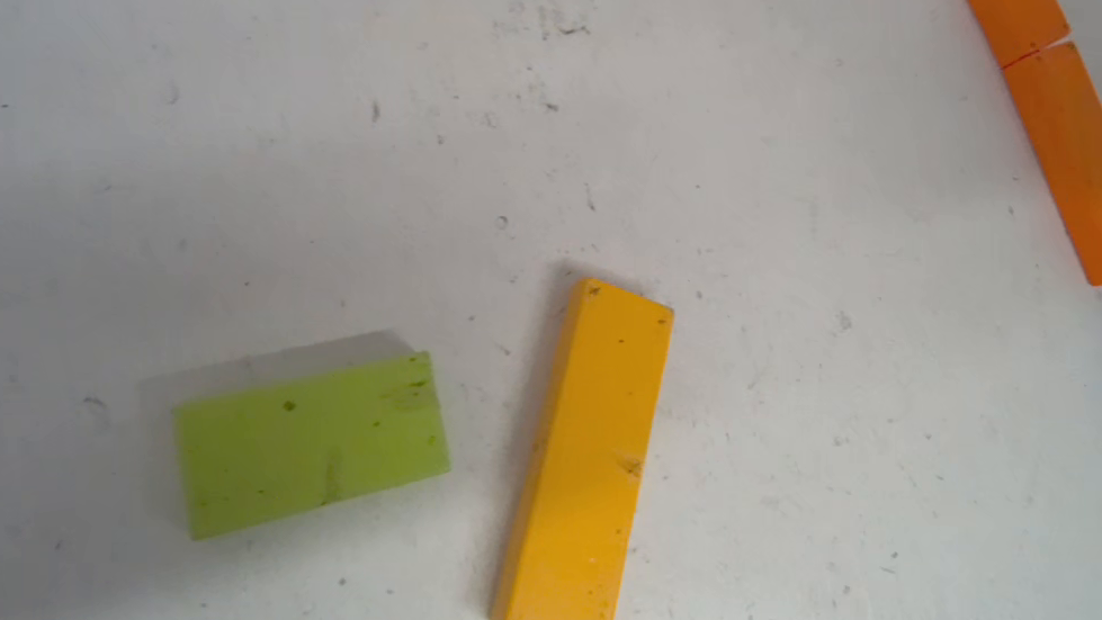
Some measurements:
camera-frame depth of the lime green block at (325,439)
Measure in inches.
Looks like 7.1 inches.
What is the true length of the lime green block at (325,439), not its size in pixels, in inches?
It measures roughly 2.4 inches.
